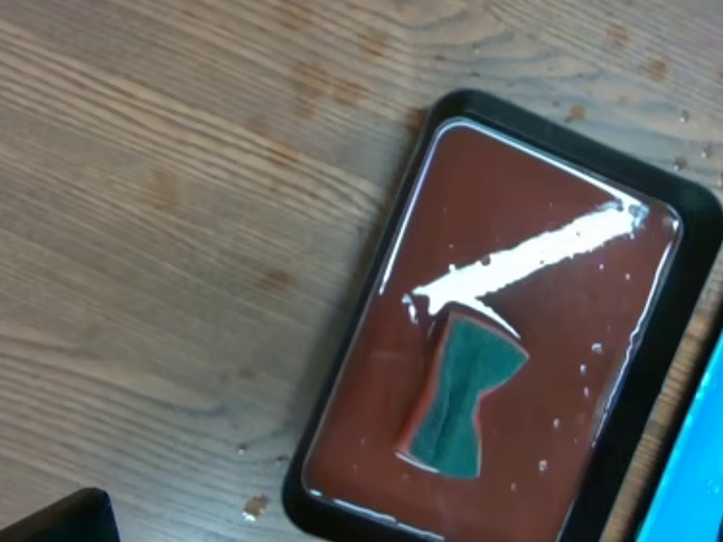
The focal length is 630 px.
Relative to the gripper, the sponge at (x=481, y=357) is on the right.
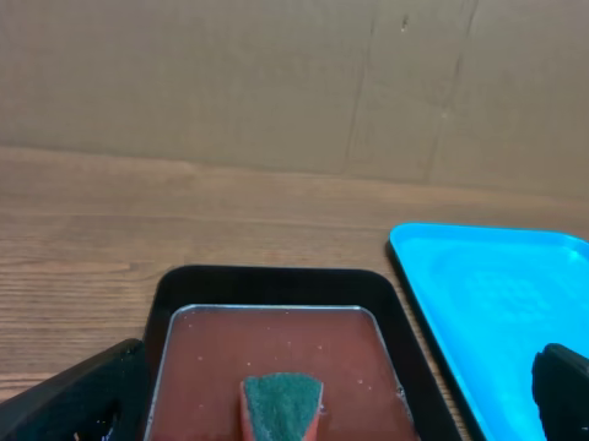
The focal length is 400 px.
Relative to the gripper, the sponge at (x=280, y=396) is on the left.
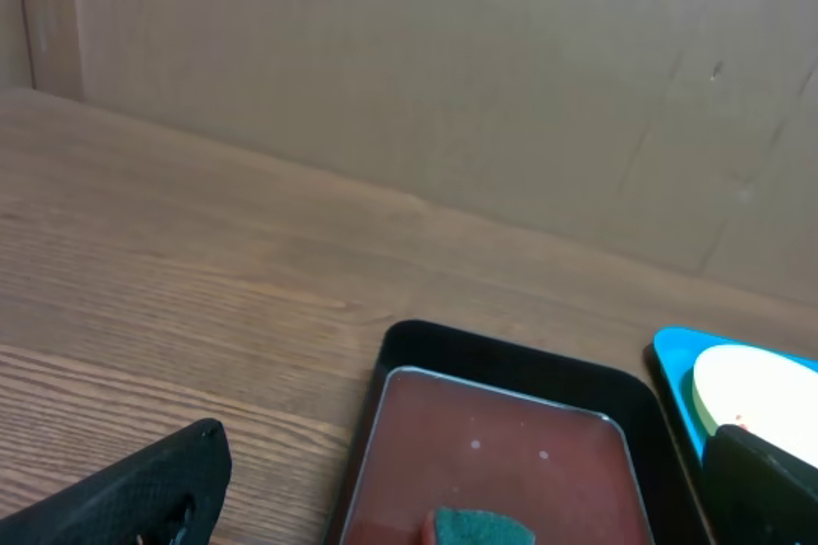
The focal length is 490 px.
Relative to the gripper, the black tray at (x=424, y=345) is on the left.
